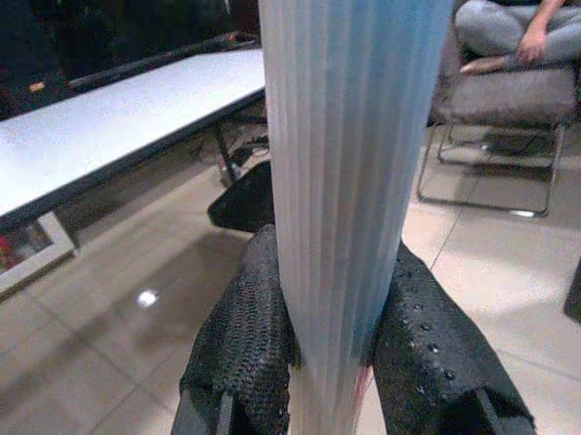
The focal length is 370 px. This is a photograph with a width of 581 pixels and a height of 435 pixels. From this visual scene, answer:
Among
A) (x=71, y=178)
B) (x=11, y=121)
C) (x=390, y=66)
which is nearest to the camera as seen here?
(x=390, y=66)

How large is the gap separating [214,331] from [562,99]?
1351 millimetres

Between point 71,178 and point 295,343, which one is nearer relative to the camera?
point 295,343

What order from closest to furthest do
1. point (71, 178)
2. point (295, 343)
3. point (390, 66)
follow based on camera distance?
1. point (390, 66)
2. point (295, 343)
3. point (71, 178)

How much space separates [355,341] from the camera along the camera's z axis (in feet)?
0.229

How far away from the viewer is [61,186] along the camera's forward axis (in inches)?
20.88

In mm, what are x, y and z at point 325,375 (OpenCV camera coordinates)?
(7, 33, 77)

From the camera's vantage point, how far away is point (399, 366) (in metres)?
0.063

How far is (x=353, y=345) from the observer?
0.071 metres

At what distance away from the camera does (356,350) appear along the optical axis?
0.072 metres

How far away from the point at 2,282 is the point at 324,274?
66.06 inches

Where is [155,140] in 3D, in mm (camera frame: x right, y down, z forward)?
(-238, -132, 631)

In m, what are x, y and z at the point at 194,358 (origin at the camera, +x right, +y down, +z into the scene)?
(-0.017, 0.024, 0.061)

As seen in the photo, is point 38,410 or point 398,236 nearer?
point 398,236

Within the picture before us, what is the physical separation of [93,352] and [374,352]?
1244mm

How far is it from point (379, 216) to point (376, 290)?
1.5 centimetres

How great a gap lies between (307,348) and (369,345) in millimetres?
13

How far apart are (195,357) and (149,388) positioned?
3.507 feet

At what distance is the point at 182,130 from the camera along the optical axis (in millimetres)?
666

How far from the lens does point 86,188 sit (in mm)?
569

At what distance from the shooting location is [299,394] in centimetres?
8.6

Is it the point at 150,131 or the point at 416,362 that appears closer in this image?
the point at 416,362

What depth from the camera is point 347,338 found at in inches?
2.71
